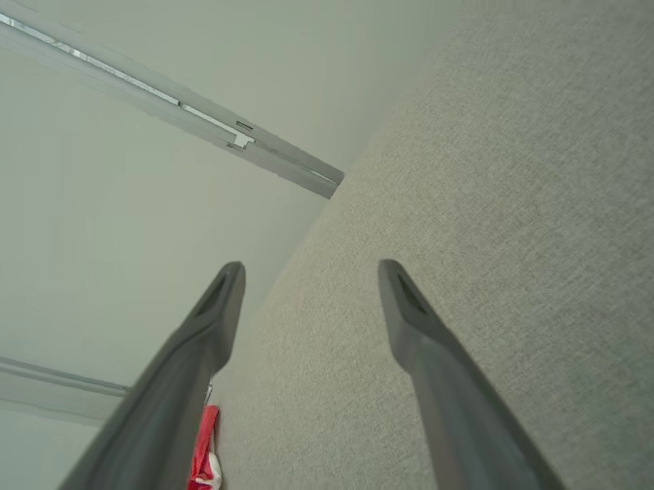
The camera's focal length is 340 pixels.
Need depth of the spot at pixel 571,92 from the camera.
7.5 inches
dist the spot at pixel 215,339 to the spot at pixel 320,456?
8.8 inches
Is the spot at pixel 320,456 further away from the camera than the spot at pixel 526,229? True or false?
True
Looking at this photo, what's the depth of the spot at pixel 353,94?
25.4 inches
Estimate the camera's range to the spot at pixel 314,464.
10.2 inches
Along the viewing direction, how far away is the spot at pixel 215,339?
3.2 inches
